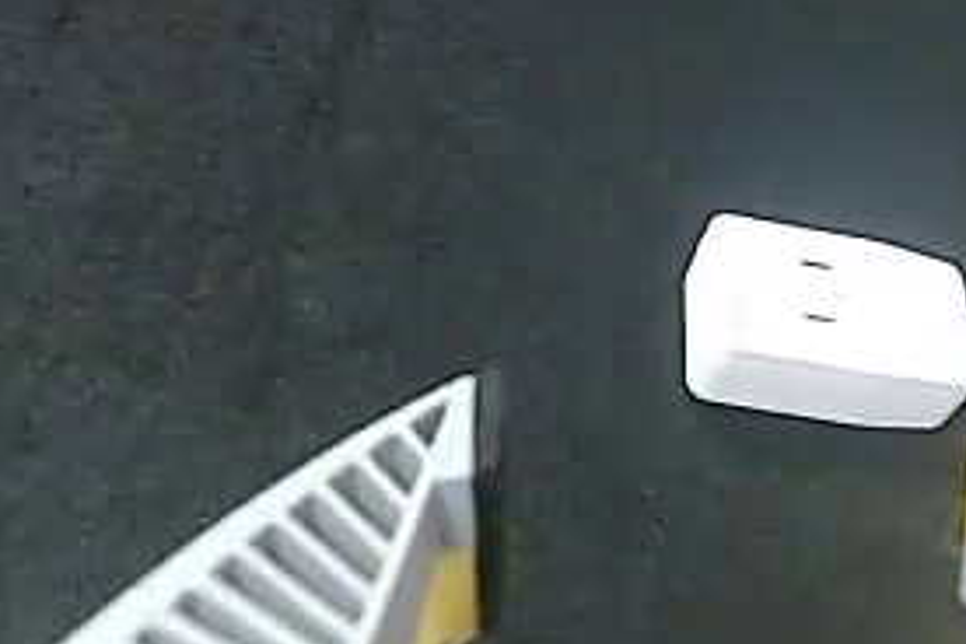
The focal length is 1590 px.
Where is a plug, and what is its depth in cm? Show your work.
Position in the image: (817, 327)
Endpoints: (827, 422), (860, 240)
Apparent size = √((860 − 827)² + (422 − 240)²) = 185 px
Actual size ≈ 3.2 cm
Depth = focal length × actual size ÷ apparent size = 1590 × 3.2 ÷ 185 = 27.5 cm
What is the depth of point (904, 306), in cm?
27.6
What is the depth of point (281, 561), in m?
0.107
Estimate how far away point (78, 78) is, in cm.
29.4
